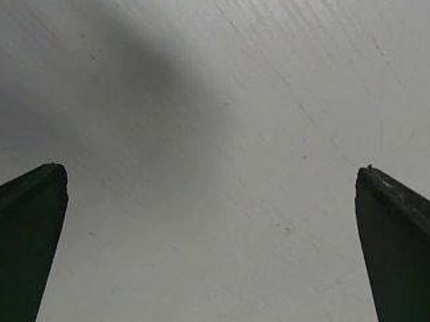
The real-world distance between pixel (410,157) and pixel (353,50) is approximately 73mm.
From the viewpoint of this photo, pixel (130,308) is 265mm away.
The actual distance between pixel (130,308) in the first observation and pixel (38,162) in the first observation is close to 95mm.
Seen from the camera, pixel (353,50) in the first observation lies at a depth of 223mm.
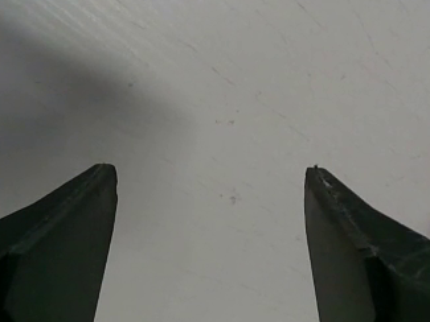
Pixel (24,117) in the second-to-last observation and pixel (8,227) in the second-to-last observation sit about 96mm from each other.
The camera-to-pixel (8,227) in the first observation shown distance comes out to 115mm.
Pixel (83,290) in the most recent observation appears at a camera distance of 122mm.
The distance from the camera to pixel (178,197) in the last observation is 238mm.
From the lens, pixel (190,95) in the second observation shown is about 213mm away.
